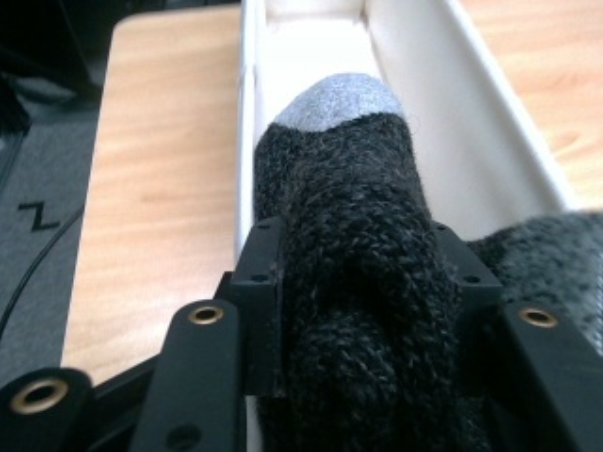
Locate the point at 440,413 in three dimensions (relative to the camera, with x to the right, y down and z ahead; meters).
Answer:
(0.024, 0.032, 0.070)

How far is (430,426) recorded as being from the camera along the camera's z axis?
70 millimetres

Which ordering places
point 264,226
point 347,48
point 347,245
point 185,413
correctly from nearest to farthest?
point 185,413
point 347,245
point 264,226
point 347,48

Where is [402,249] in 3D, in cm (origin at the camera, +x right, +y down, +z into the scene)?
(1.8, 0.4, 7.2)

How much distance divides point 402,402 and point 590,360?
0.030 m

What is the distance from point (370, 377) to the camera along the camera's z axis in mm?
68

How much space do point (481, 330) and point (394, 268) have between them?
22 millimetres

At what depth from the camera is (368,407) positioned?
6.8cm

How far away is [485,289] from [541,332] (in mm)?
12

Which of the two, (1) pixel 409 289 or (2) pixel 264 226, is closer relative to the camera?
(1) pixel 409 289

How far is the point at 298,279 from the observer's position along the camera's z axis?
7.7 centimetres

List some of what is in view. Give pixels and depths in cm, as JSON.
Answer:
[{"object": "dark knit sock", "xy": [351, 262], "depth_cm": 7.3}]

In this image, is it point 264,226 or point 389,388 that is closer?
point 389,388

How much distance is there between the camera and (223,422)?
2.00 inches

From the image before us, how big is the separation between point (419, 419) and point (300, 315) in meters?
0.027

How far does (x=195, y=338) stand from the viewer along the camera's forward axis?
2.58 inches

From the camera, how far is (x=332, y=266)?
0.074 m

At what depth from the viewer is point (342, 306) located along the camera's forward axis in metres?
0.074
